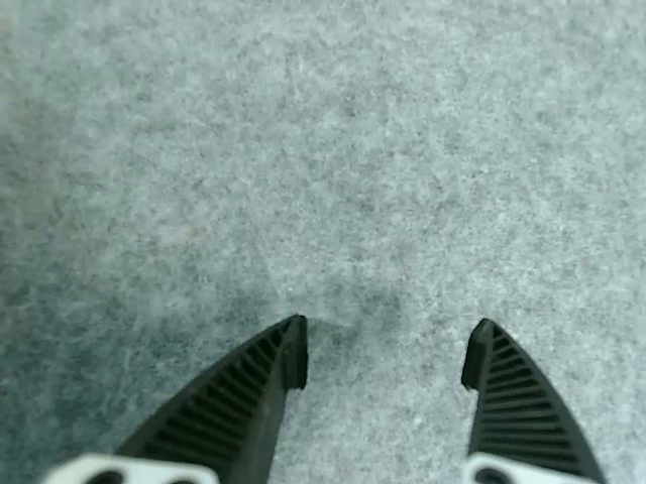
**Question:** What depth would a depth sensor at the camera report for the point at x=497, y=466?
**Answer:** 7.2 cm.

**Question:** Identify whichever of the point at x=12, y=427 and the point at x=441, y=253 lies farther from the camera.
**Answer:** The point at x=441, y=253.

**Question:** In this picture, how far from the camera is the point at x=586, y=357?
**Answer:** 15.5 cm.

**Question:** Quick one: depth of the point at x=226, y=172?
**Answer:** 14.5 cm.

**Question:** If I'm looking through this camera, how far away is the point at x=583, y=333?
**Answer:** 15.7 cm.

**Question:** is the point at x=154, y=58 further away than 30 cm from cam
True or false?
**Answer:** False.

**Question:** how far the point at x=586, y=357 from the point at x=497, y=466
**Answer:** 10.2 cm.

